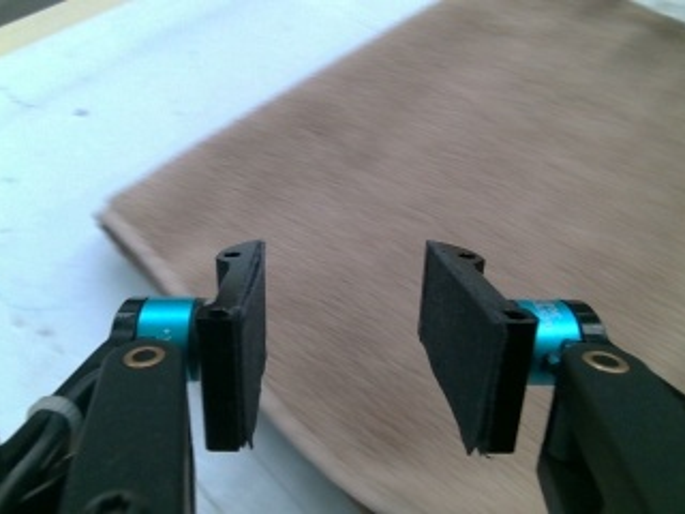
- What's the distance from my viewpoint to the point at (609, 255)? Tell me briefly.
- About 22 centimeters from the camera.
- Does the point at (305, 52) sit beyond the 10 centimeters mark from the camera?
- yes
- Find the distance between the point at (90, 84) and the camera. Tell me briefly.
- The point at (90, 84) sits about 28 centimeters away.
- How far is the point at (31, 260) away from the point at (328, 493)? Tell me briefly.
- Estimated: 16 centimeters.
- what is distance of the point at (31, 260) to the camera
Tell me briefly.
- About 20 centimeters from the camera.
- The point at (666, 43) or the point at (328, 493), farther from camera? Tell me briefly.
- The point at (666, 43) lies farther out.
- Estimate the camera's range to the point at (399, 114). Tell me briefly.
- It's about 26 centimeters away.
